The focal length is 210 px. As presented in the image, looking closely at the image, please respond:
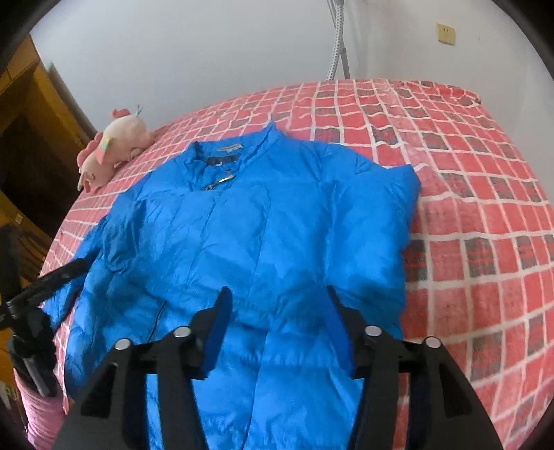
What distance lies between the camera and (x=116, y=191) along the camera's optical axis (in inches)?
17.33

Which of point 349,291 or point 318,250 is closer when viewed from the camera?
point 349,291

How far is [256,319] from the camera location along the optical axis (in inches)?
6.46

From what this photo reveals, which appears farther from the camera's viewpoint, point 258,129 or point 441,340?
point 258,129

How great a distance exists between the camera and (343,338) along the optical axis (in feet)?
0.253

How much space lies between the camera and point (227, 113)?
470 mm

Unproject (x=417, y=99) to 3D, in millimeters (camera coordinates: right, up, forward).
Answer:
(303, 295, 311)

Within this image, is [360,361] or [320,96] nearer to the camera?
[360,361]

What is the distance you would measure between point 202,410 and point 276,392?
67 mm

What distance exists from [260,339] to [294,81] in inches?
38.09

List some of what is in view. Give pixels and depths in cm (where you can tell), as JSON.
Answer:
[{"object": "metal pole", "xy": [338, 48]}, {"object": "bright blue padded jacket", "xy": [263, 242], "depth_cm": 19.8}, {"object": "wooden wardrobe", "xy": [31, 114]}, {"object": "pink plush toy", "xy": [111, 152], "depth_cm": 47.0}, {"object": "red checked cover", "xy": [467, 190]}]

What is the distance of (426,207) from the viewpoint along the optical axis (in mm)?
190

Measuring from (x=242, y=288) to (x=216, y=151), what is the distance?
255 millimetres

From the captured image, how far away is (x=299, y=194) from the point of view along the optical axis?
0.226 metres

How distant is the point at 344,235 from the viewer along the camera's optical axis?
177 millimetres

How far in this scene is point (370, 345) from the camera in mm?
68

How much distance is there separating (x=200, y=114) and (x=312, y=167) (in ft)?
1.623

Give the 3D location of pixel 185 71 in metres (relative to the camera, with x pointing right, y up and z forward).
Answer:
(-0.453, 0.820, 0.746)
